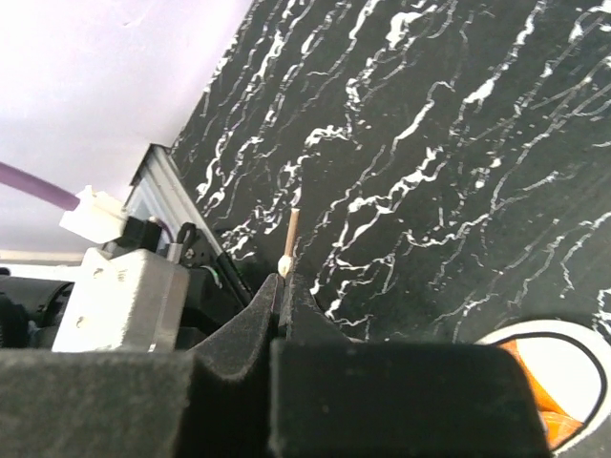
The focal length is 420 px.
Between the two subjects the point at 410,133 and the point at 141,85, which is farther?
the point at 141,85

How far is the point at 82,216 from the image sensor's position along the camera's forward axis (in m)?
0.16

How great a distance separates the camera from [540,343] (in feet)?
0.95

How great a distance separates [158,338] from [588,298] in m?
0.31

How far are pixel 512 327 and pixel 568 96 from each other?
0.624 feet

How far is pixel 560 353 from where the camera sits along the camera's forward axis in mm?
279

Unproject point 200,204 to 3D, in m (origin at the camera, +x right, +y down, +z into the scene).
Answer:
(-0.160, -0.037, 0.634)

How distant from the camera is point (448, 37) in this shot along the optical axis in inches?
15.85

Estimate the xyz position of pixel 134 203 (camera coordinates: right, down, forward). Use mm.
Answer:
(-321, -47, 775)

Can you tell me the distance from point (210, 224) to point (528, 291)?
43.1cm

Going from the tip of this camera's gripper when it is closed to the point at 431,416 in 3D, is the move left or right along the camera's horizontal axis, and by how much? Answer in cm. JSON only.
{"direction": "right", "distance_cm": 1.7}

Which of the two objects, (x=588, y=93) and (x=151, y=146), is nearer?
(x=588, y=93)

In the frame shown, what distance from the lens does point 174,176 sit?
2.282 ft

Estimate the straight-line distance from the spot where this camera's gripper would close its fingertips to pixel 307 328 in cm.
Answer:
5.9

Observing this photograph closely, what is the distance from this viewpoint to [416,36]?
0.42 metres

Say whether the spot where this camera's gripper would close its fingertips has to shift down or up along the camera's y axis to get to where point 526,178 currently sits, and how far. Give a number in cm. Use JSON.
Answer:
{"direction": "up", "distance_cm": 6.1}

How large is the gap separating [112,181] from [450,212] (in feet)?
2.00

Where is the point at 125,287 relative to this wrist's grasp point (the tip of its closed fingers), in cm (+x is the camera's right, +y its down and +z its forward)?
(-6.1, 0.3, 0.7)

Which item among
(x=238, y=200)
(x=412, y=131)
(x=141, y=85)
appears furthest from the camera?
(x=141, y=85)

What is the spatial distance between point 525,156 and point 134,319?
1.081 ft

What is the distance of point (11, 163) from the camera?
2.072 feet

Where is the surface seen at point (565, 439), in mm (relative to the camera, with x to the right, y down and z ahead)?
(177, 143, 277)

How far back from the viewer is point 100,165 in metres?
0.71

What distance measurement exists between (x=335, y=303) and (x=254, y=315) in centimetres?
36.2

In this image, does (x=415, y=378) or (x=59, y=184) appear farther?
(x=59, y=184)

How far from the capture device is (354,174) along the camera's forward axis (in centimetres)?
45.6

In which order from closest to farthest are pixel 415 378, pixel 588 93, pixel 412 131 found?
pixel 415 378, pixel 588 93, pixel 412 131
